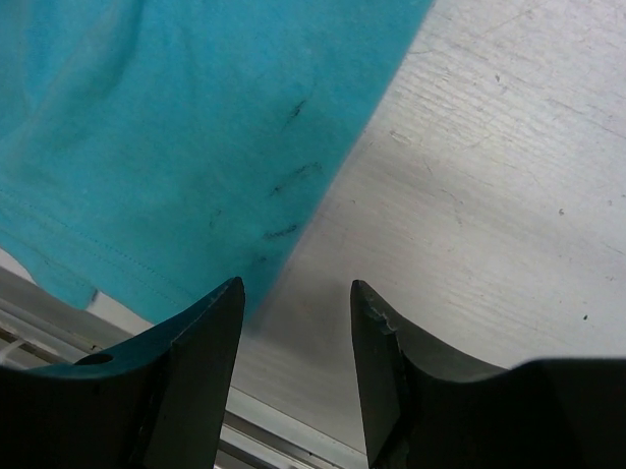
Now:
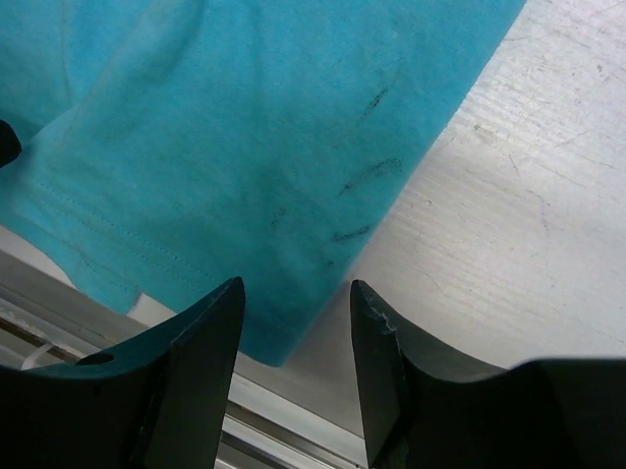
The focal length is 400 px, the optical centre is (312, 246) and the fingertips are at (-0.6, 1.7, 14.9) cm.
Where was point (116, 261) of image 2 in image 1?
[71, 260]
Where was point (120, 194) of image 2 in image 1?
[72, 198]
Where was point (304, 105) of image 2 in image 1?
[233, 115]
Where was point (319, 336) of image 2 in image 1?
[259, 328]
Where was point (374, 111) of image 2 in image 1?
[295, 120]
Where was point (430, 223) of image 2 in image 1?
[354, 221]
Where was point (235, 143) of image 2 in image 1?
[174, 150]
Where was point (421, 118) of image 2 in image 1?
[338, 126]
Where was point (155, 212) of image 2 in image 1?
[104, 214]
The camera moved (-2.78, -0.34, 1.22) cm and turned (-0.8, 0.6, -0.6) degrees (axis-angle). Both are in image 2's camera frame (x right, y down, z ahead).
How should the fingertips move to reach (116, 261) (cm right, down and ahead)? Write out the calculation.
Same point in image 1: (71, 260)
Lens distortion: small
Corrected for the turn = (71, 260) rotated by (0.8, -0.6, 0.6) degrees = (65, 252)
Parallax in x = 65 - 116 = -51 px
Pixels from centre = 65 - 312 = -247 px
Depth = (focal length * move right - pixels from centre * move ahead) / parallax = (400 * (-2.78) - (-247) * 1.22) / (-51) = (-1112 - (-301.34)) / (-51) = -810.66 / (-51) = 15.9 cm
Right of the camera = (x - centre x) * depth / focal length = (116 - 312) * 15.9 / 400 = -7.8 cm
Down from the camera = (y - centre y) * depth / focal length = (261 - 246) * 15.9 / 400 = 0.6 cm
From the fingertips = (right, down, depth) - fingertips = (-7.8, 0.6, 15.9) - (-0.6, 1.7, 14.9) = (-7.2, -1.1, 1.0) cm
If I closed now, would that point be between the fingertips? no
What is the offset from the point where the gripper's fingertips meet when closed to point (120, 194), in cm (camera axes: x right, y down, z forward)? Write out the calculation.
Same point in image 1: (72, 198)
Lens distortion: small
Corrected for the turn = (72, 198) rotated by (0.8, -0.6, 0.6) degrees = (66, 189)
Parallax in x = 66 - 120 = -54 px
Pixels from centre = 66 - 312 = -246 px
Depth = (focal length * move right - pixels from centre * move ahead) / parallax = (400 * (-2.78) - (-246) * 1.22) / (-54) = (-1112 - (-300.12)) / (-54) = -811.88 / (-54) = 15.0 cm
Right of the camera = (x - centre x) * depth / focal length = (120 - 312) * 15.0 / 400 = -7.2 cm
Down from the camera = (y - centre y) * depth / focal length = (194 - 246) * 15.0 / 400 = -1.9 cm
From the fingertips = (right, down, depth) - fingertips = (-7.2, -1.9, 15.0) - (-0.6, 1.7, 14.9) = (-6.6, -3.6, 0.1) cm
If I closed now, would that point be between the fingertips? no
